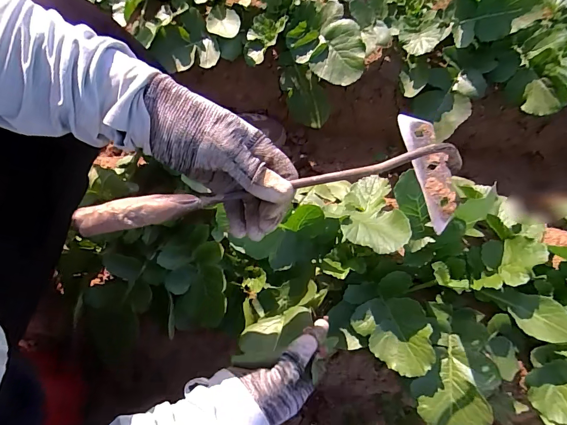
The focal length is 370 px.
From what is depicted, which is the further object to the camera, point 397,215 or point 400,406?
point 400,406

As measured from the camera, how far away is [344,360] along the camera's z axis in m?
0.486

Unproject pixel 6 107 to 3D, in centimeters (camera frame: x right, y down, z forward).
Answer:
(-21.4, -8.1, 28.7)

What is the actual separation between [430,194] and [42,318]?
559 millimetres

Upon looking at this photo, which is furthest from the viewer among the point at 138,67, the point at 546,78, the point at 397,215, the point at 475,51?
the point at 475,51

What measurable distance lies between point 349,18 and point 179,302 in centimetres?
50.3

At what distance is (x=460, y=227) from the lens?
440mm

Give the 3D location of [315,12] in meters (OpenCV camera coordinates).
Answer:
(0.053, -0.336, 0.622)

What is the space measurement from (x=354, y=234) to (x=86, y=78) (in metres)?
0.289

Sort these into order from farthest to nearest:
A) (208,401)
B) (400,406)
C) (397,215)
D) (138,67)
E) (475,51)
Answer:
1. (475,51)
2. (400,406)
3. (397,215)
4. (208,401)
5. (138,67)

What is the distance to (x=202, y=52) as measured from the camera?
66.1 cm

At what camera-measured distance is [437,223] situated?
335 millimetres

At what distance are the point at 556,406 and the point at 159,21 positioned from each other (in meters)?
0.825

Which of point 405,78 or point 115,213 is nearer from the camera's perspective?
point 115,213

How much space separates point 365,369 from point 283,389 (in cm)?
19.8

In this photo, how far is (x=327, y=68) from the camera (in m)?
0.620

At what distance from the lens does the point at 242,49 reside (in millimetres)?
660

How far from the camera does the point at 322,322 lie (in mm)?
420

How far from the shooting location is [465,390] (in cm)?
40.8

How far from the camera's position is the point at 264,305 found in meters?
0.462

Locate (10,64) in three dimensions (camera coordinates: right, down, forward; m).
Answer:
(-0.192, -0.104, 0.261)

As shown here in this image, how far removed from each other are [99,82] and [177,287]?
25.9cm
